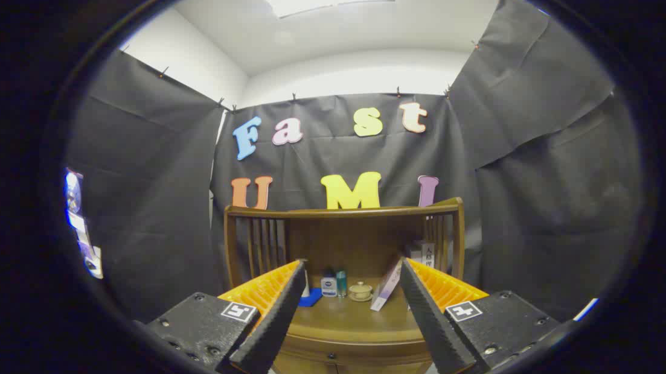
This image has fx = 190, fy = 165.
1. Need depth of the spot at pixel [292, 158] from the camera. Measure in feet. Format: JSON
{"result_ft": 4.0}
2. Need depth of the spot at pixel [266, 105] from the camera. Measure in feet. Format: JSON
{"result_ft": 4.6}
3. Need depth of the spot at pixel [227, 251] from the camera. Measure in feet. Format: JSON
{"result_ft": 1.4}
